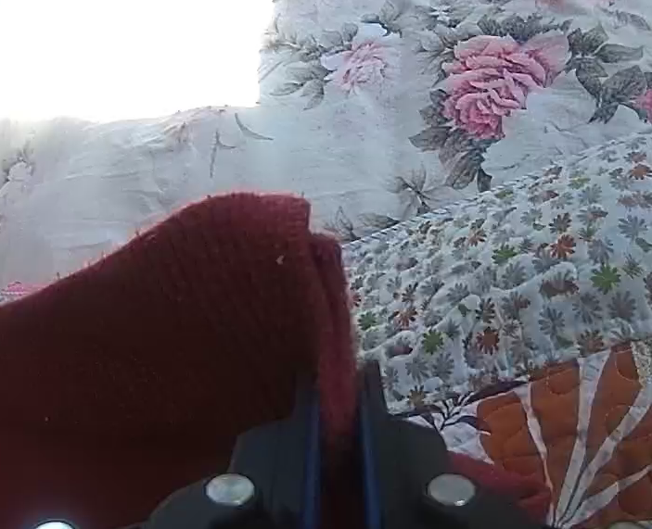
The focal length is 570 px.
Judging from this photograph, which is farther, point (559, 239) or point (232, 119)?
point (232, 119)

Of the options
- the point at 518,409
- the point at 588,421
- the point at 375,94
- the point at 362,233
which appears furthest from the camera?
the point at 375,94

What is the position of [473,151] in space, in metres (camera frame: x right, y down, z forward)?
(0.140, -0.107, 0.521)

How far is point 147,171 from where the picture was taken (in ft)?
2.71

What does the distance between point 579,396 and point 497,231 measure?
0.11m

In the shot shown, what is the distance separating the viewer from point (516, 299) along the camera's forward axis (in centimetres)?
27.8

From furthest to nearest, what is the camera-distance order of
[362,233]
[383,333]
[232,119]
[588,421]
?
[232,119]
[362,233]
[383,333]
[588,421]

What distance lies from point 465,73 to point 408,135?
0.302 feet

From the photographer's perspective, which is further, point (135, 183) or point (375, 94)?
point (135, 183)

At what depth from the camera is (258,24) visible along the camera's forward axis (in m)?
0.83

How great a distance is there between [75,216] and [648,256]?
869 millimetres

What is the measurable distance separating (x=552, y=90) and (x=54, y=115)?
3.362 ft

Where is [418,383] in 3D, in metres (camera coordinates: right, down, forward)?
(0.051, 0.065, 0.306)

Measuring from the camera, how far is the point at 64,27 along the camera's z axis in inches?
54.08

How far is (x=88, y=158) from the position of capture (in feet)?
3.08

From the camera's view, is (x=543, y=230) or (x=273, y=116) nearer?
(x=543, y=230)

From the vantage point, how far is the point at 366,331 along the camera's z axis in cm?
35.5

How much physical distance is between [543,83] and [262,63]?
42.8 centimetres

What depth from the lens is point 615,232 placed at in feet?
0.82

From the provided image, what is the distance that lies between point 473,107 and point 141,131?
0.56 m

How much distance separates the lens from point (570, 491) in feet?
0.72

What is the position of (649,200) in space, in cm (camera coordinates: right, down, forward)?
(15.9, -3.0, 24.7)

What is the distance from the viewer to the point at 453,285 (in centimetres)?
31.2
